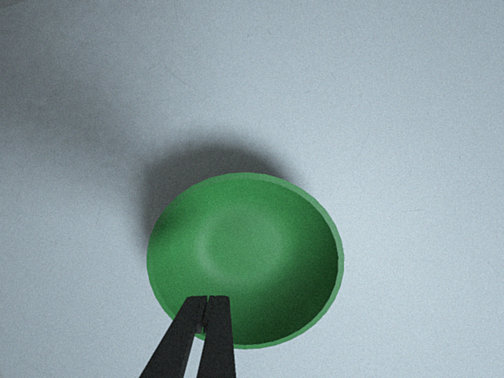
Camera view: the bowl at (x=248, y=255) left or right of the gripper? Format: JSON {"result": "right"}
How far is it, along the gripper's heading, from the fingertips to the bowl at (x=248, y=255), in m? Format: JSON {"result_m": 0.051}
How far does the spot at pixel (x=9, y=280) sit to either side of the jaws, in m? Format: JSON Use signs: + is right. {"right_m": -0.139}
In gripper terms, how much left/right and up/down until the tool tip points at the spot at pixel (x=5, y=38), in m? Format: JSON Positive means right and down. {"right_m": -0.108, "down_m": -0.114}
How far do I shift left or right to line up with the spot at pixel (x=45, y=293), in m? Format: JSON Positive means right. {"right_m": -0.118}
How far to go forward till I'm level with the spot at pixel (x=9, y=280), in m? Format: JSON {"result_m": 0.056}
